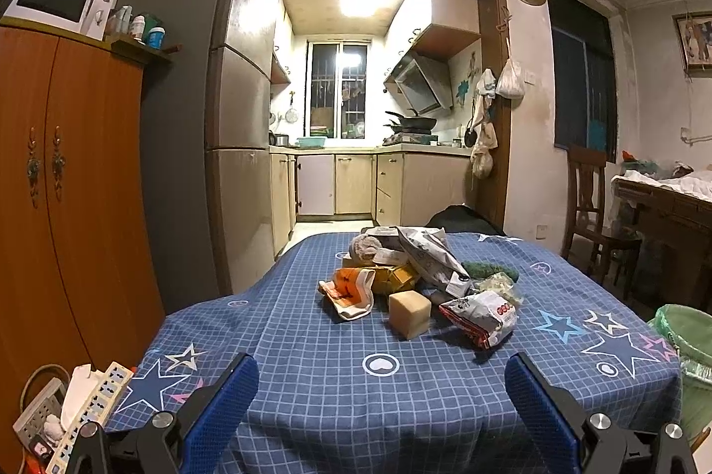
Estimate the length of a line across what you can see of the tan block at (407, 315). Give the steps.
Real size ≈ 5.0 cm
Edges: (388, 316), (430, 314)
Size in pixels = √((430 - 388)² + (316 - 314)²) = 42 px
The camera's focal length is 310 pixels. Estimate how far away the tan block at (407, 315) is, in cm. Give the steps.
Depth = focal length · real size / size in pixels = 310 · 5.0 / 42 = 36.9 cm
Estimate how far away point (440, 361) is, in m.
0.293
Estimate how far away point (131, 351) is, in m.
0.662
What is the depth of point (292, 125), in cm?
326.5
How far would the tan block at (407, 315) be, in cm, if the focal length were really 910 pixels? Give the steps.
Depth = focal length · real size / size in pixels = 910 · 5.0 / 42 = 108.3 cm
